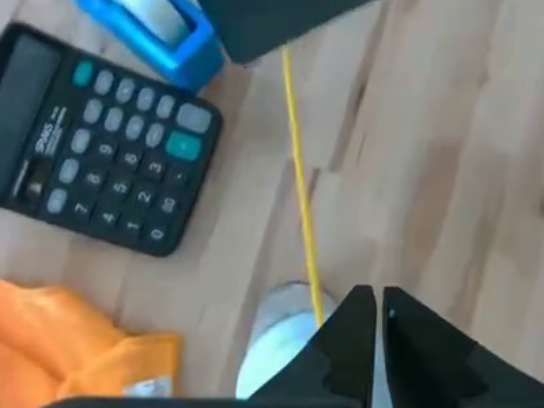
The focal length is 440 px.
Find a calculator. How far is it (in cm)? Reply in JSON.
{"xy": [83, 140], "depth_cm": 29.8}
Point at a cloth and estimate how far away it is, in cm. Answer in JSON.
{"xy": [8, 347], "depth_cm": 29.1}
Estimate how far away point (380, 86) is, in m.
0.357
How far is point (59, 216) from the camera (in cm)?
29.4
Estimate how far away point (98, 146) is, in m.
0.300
